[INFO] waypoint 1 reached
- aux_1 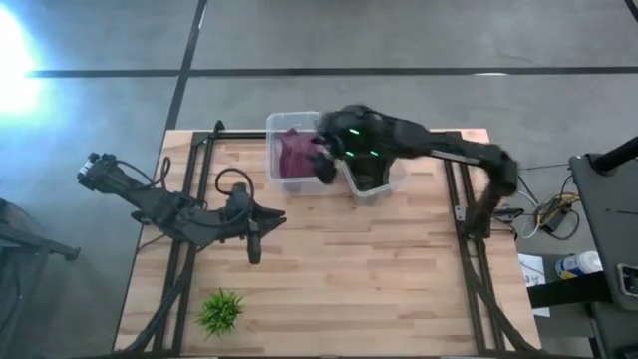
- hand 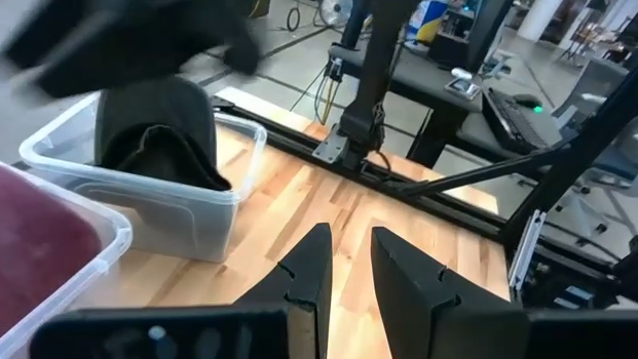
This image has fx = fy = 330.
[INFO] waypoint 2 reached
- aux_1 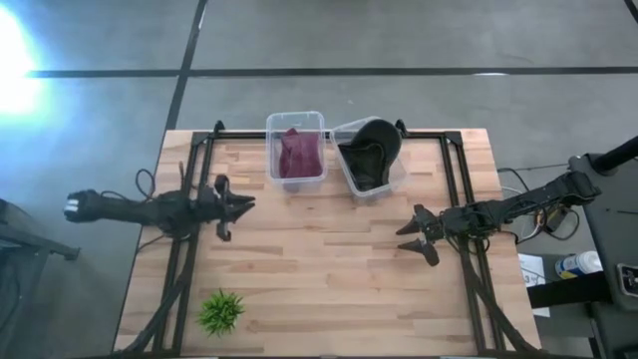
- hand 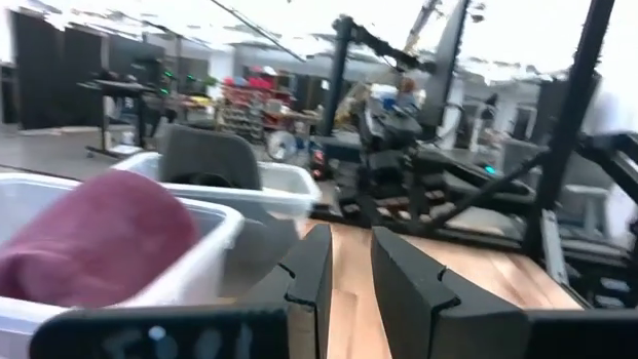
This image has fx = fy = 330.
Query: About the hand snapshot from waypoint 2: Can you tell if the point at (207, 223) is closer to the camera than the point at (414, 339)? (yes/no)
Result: no
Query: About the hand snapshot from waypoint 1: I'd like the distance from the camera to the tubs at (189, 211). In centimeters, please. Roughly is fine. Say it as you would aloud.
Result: forty-four centimetres
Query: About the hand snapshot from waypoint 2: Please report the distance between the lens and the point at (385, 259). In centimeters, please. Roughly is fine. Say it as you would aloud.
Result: nine centimetres
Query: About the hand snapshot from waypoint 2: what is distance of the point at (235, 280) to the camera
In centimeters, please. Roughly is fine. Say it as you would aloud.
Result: forty-six centimetres
